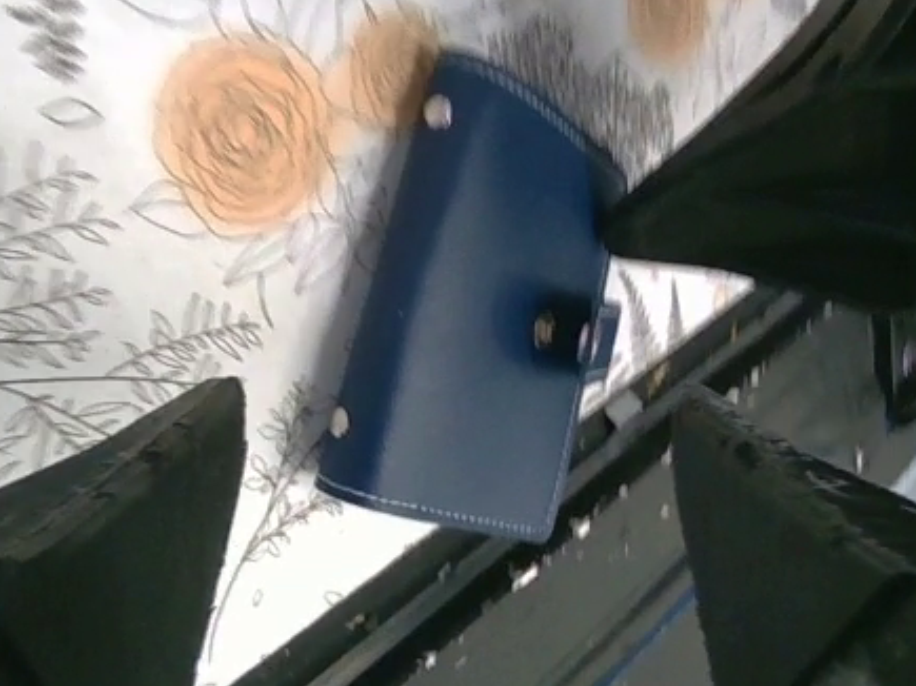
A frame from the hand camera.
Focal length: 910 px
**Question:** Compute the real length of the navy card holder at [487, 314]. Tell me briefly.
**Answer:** The overall length of the navy card holder at [487, 314] works out to 105 mm.

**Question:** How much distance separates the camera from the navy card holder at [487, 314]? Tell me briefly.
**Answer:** The camera is separated from the navy card holder at [487, 314] by 217 mm.

